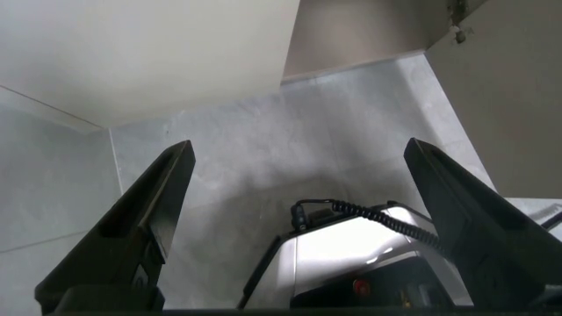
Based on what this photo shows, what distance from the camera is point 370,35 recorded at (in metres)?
0.644

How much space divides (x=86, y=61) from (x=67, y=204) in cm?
27.0

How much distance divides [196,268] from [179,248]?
63mm

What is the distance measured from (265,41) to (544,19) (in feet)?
1.375

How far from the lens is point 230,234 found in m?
0.712

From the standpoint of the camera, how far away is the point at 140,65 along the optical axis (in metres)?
0.400

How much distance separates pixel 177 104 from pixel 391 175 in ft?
1.853

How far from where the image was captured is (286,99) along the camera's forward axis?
0.753 m

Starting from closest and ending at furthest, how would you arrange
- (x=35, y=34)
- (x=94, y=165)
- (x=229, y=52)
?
(x=35, y=34) → (x=229, y=52) → (x=94, y=165)

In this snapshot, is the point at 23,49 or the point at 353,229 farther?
the point at 353,229

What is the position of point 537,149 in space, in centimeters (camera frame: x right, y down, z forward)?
(47.2, -2.2, 51.2)

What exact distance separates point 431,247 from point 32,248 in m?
0.629

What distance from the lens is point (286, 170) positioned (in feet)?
2.425

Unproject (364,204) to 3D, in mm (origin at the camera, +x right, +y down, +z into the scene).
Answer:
(226, 115, 754)

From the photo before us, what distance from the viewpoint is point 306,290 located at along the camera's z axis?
19.55 inches

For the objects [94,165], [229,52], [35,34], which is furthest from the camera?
[94,165]

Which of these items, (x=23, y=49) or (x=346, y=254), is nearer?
(x=23, y=49)

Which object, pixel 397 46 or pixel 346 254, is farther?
pixel 397 46

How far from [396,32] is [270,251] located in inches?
22.02

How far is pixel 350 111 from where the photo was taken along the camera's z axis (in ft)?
2.526

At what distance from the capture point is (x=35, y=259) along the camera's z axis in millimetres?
394

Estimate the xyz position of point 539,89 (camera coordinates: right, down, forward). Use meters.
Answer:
(0.429, -0.119, 0.462)

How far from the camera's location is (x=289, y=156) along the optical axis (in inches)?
29.25
